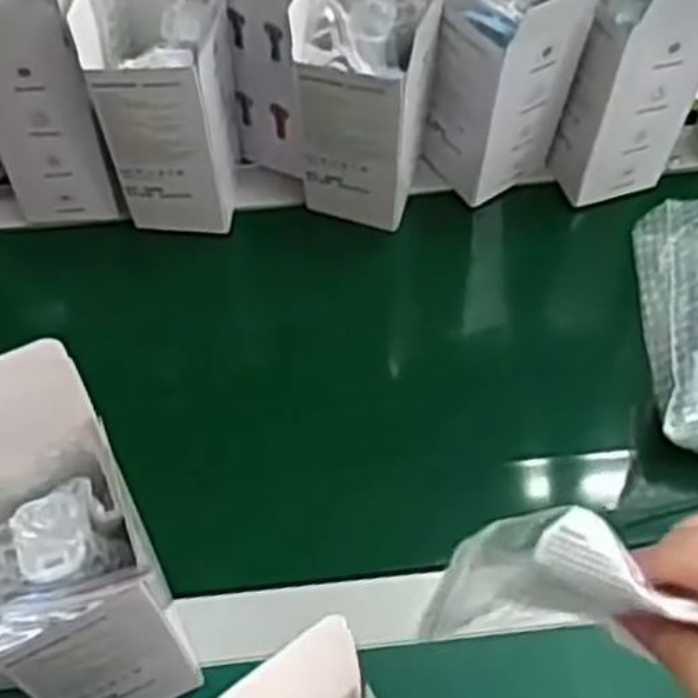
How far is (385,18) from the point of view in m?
0.608

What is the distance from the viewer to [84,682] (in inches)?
18.79

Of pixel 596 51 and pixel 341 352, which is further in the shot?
pixel 341 352

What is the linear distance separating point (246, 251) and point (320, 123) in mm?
220

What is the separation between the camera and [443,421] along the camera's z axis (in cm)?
95.9

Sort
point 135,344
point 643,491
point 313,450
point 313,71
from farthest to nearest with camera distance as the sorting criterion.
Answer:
point 313,450 → point 135,344 → point 643,491 → point 313,71

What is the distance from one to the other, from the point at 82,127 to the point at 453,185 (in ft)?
0.915

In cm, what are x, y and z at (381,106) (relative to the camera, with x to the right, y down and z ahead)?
(2.0, -15.3, 62.1)

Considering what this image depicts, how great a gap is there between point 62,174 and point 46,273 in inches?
5.60

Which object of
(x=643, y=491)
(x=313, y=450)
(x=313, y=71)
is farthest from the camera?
(x=313, y=450)

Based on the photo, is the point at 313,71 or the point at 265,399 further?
the point at 265,399

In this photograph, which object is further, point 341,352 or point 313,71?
point 341,352

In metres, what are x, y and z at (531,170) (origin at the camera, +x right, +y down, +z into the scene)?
(0.141, -0.137, 0.754)

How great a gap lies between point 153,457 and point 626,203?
0.489 m

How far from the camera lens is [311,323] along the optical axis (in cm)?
90.2

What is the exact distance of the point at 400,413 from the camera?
3.141 feet

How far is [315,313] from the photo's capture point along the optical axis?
0.895m

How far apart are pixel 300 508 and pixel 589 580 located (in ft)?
2.282

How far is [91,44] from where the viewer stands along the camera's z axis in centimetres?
60.8

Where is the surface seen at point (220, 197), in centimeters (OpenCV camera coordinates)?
(-9.3, -10.9, 70.5)

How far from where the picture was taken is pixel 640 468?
67.8 cm

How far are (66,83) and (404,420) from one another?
47.5 centimetres

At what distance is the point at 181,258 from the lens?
2.733 ft
